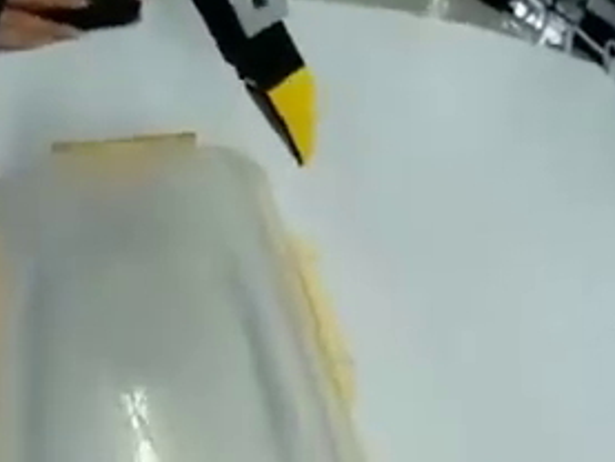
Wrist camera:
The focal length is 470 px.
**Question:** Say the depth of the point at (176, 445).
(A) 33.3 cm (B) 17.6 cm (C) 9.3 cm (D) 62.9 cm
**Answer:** B

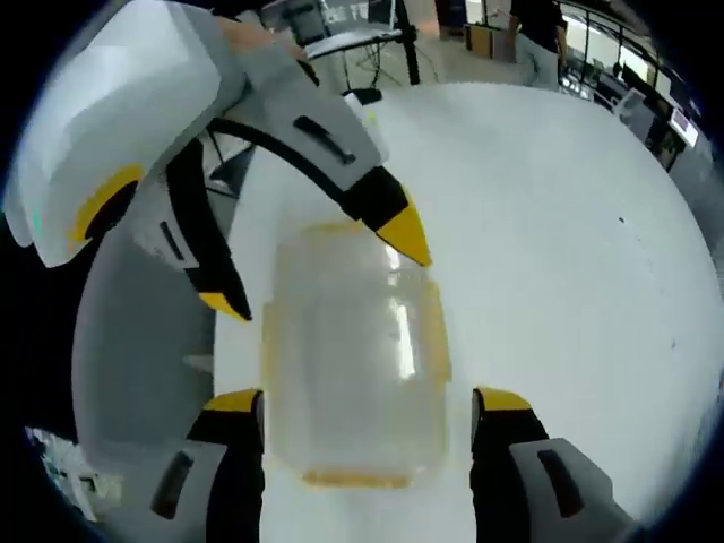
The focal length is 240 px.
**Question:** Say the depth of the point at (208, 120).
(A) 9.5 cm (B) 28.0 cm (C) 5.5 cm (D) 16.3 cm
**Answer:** C

